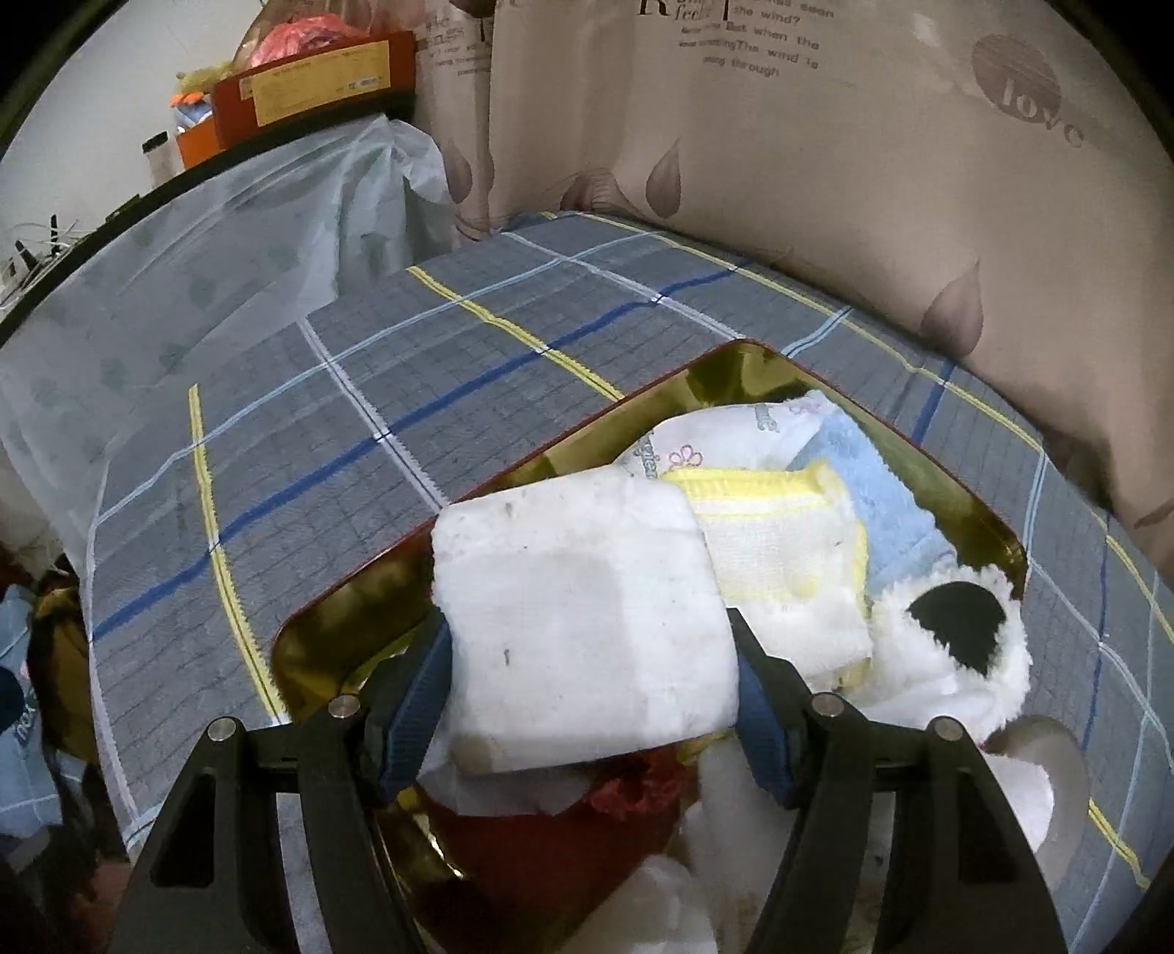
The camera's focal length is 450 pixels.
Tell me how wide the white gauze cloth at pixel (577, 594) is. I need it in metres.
~0.063m
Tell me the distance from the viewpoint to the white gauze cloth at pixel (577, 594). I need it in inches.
~4.0in
